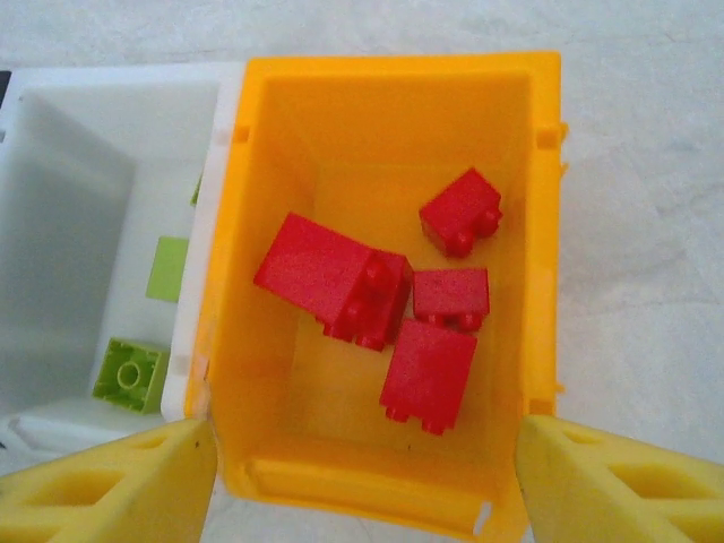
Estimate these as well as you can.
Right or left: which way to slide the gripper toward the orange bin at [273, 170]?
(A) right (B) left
B

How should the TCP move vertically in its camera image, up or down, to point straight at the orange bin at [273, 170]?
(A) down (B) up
B

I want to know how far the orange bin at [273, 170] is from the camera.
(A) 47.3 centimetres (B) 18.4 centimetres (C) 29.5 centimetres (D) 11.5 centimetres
B

